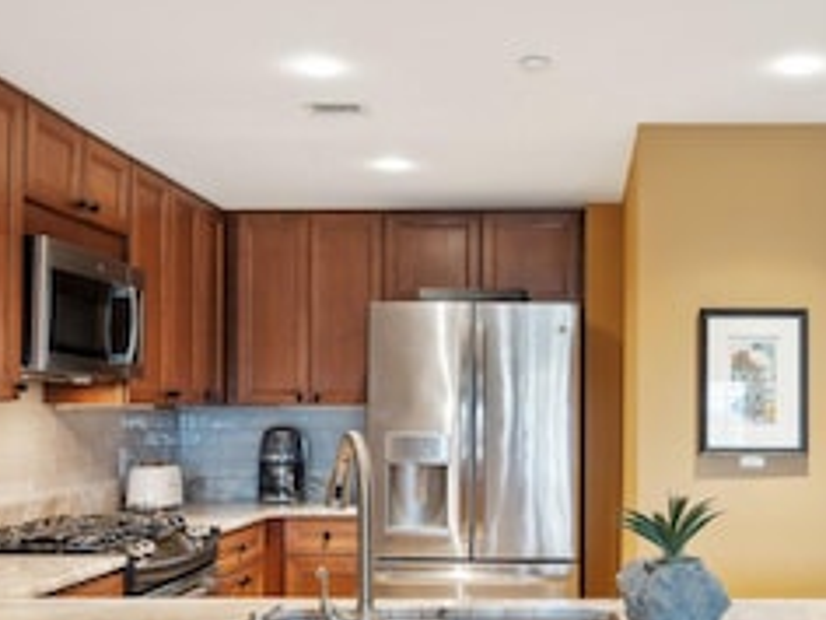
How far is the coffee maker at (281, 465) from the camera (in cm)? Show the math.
Edges: (281, 424), (281, 505)
Physical span ~ 37.8 cm
Apparent span = 505 - 424 = 81 px
Focal length ~ 1100 px
Distance = focal length * physical span / apparent span = 1100 * 37.8 / 81 = 513.3 cm
